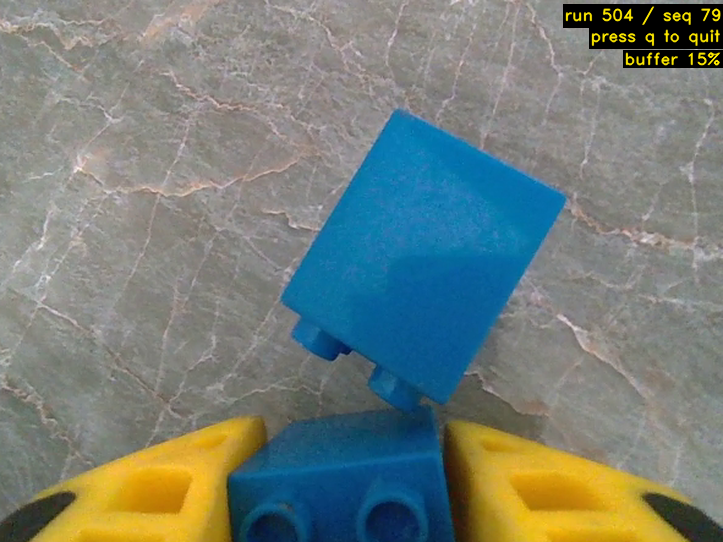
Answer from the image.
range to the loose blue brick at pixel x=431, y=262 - 7.6 centimetres
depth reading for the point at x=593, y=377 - 10.1 centimetres
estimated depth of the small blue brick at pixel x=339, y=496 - 6.9 centimetres
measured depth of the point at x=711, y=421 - 9.7 centimetres
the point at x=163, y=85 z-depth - 12.2 centimetres
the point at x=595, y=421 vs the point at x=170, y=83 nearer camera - the point at x=595, y=421
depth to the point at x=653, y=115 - 10.5 centimetres
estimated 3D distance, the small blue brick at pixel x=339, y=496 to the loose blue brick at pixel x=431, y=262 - 3.7 centimetres
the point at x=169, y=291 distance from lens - 11.6 centimetres
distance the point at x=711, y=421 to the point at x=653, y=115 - 6.6 centimetres
